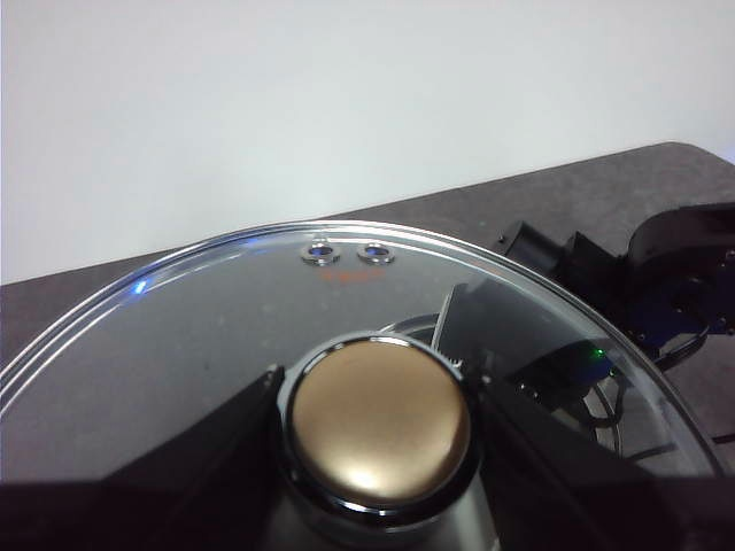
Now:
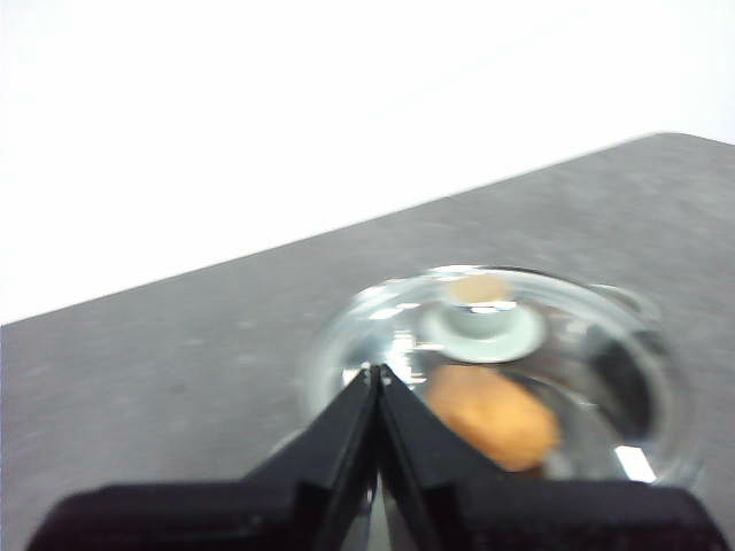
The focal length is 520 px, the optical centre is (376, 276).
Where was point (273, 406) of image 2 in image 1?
hidden
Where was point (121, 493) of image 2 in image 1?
on the gripper
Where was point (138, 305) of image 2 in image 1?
hidden
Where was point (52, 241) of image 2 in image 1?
[102, 216]
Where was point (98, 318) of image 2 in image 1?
hidden
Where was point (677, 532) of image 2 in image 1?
on the gripper
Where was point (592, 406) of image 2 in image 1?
hidden
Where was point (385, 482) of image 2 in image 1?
on the gripper
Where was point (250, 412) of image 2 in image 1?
hidden
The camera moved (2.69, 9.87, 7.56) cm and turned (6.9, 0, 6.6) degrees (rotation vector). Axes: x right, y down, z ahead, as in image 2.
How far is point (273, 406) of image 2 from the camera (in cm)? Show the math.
In image 1: hidden, so can't triangulate
Estimated depth ≈ 51.8 cm
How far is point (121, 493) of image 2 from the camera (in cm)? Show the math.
In image 1: it moves with the camera, so can't triangulate
Estimated depth ≈ 5.6 cm
